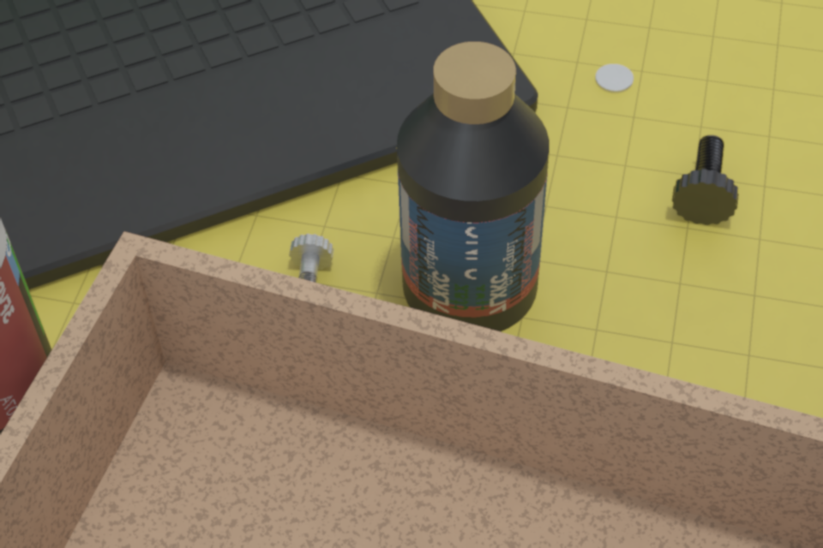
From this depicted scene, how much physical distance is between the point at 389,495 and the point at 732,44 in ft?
1.004

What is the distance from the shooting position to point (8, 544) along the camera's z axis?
0.489 m

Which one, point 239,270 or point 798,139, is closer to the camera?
point 239,270

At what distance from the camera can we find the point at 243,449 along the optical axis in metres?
0.561

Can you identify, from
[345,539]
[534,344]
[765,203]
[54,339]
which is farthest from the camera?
[765,203]

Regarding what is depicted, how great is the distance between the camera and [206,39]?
27.31 inches

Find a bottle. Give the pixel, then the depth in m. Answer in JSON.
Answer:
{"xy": [472, 193], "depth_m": 0.524}

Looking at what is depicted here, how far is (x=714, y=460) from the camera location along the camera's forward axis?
19.91 inches

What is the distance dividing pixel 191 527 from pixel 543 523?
13.6cm

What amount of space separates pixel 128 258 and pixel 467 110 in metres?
0.140

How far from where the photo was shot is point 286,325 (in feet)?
1.748

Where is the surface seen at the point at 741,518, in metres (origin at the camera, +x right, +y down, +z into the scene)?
(0.125, 0.093, 0.530)

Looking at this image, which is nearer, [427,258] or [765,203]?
[427,258]

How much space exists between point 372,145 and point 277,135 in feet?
0.148

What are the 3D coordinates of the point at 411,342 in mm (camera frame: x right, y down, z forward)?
(0, 25, 513)

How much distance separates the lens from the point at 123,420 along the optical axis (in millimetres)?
560

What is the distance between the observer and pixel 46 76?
0.680 meters

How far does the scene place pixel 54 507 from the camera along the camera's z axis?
1.698 ft
